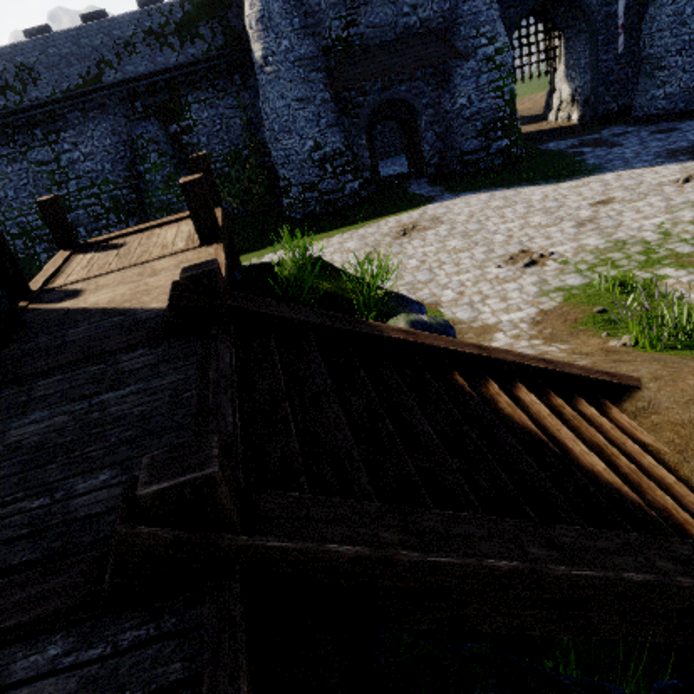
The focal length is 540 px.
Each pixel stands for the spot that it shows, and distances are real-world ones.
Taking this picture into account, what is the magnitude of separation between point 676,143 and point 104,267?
76.3ft

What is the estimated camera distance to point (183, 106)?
83.8 ft

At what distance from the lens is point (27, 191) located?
1007 inches

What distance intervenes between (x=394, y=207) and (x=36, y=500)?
2156cm

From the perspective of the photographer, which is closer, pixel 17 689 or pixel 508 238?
pixel 17 689

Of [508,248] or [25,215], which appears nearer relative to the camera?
[508,248]

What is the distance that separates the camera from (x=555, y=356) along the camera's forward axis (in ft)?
31.4

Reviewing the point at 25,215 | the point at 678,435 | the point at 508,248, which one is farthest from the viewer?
the point at 25,215

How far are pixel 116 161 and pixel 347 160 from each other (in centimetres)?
1171

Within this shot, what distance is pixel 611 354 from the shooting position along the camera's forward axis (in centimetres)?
909

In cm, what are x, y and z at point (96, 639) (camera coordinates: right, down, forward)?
(-112, 130, 237)

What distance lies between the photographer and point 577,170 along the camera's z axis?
73.0 ft

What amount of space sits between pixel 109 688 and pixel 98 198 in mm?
28555

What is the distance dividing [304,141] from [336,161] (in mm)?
1765

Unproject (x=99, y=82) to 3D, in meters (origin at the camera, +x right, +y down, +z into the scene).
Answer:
(-11.61, -12.43, 23.86)

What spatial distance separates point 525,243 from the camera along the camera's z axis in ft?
51.9

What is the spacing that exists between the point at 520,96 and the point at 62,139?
38.7 m

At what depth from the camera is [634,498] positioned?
4.40 metres

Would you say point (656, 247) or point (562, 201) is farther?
point (562, 201)

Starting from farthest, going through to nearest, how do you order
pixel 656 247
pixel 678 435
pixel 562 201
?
pixel 562 201
pixel 656 247
pixel 678 435

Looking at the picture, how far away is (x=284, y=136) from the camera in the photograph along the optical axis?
77.7ft

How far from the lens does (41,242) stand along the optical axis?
2677cm

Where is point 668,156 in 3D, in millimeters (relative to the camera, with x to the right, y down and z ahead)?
(11887, -7171, 20670)
